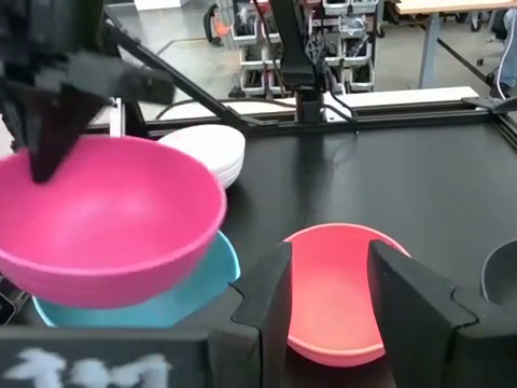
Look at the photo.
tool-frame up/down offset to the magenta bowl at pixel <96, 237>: Down by 6.7 cm.
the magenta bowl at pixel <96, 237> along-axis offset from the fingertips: 14.0 cm.
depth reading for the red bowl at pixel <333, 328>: 33.6 cm.
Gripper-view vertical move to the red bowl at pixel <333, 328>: Down.
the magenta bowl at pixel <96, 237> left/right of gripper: Left.
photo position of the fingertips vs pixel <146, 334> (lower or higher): Higher.
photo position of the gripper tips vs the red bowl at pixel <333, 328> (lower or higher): Higher.
